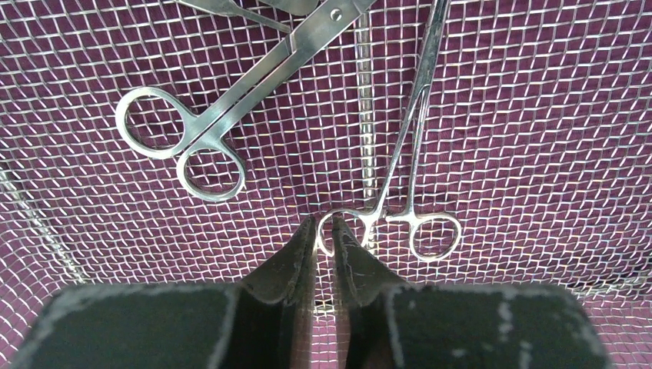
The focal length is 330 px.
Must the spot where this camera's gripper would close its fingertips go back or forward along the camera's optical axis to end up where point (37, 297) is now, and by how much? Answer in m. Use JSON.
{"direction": "forward", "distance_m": 0.031}

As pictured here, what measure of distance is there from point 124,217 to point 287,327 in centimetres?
13.2

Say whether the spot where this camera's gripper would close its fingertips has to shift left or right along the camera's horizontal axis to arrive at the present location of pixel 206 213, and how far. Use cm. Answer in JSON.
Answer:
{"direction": "left", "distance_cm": 5.3}

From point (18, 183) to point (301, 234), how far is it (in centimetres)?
12.4

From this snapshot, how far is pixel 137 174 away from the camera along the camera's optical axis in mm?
136

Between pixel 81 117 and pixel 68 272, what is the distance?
0.307 feet

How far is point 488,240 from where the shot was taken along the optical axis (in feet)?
0.521

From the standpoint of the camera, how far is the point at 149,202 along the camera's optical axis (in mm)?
144

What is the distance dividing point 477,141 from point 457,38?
4.0 cm

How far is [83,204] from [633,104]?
226mm

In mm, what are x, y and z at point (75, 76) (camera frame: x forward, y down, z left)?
(116, -39, 90)

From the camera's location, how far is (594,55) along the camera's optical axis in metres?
0.113

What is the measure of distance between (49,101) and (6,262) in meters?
0.102

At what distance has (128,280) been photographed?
0.173 m

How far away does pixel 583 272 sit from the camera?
173 mm

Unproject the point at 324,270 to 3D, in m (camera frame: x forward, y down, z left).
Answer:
(0.171, 0.044, 0.001)

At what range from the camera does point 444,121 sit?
126 millimetres

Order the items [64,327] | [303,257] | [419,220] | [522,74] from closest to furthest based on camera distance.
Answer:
[64,327]
[303,257]
[522,74]
[419,220]

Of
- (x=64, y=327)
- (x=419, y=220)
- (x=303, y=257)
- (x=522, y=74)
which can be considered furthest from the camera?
(x=419, y=220)

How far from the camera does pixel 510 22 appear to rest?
0.108 m

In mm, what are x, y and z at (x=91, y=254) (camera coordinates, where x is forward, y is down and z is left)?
(161, 34, 116)

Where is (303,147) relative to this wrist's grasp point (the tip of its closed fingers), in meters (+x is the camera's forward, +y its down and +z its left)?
(-0.018, -0.033, 0.008)

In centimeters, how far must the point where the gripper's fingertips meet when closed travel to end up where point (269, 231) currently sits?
2.7

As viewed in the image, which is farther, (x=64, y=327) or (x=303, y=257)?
(x=303, y=257)

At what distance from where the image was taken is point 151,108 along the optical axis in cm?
12.2

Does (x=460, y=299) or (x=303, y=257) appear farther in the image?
(x=303, y=257)

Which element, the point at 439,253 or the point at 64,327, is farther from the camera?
the point at 439,253
